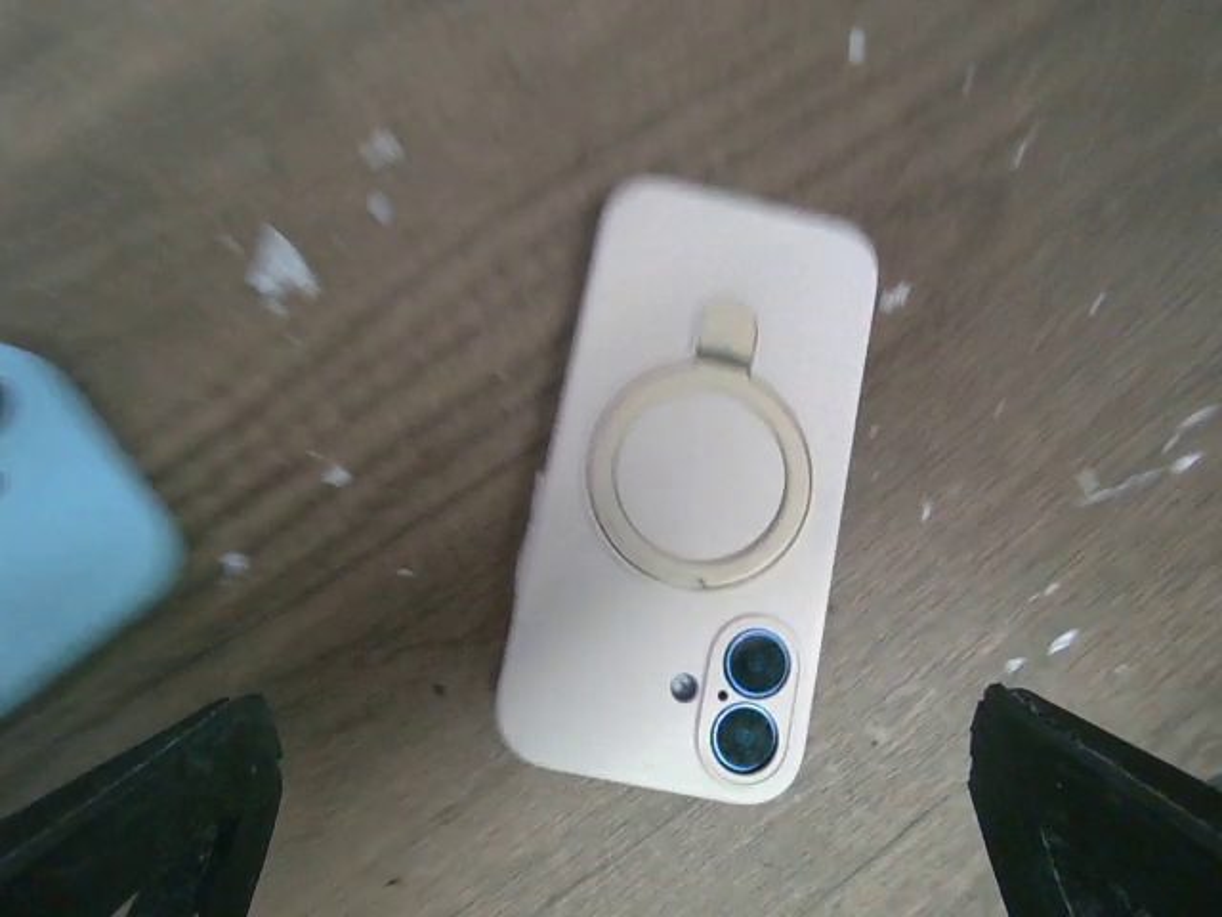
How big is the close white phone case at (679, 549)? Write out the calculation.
Physical size ≈ 15.1 cm
Opposite edges: (640, 785), (738, 197)
Apparent size = sqrt((738 - 640)^2 + (785 - 197)^2) = 596 px
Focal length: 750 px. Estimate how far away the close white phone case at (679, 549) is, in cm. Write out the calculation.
Distance = focal length * physical size / apparent size = 750 * 15.1 / 596 = 19.0 cm
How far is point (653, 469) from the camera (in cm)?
18.7
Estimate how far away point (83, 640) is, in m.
0.17
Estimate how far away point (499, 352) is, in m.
0.20
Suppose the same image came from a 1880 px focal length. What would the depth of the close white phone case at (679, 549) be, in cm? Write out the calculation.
Distance = focal length * physical size / apparent size = 1880 * 15.1 / 596 = 47.6 cm
